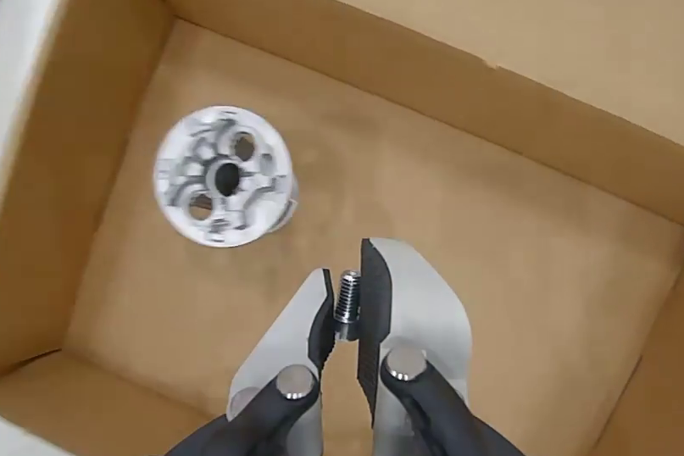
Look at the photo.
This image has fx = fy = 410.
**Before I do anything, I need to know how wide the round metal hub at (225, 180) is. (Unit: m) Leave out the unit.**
0.057

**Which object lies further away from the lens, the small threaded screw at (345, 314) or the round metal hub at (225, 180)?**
round metal hub

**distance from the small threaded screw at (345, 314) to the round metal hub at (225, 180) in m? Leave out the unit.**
0.085

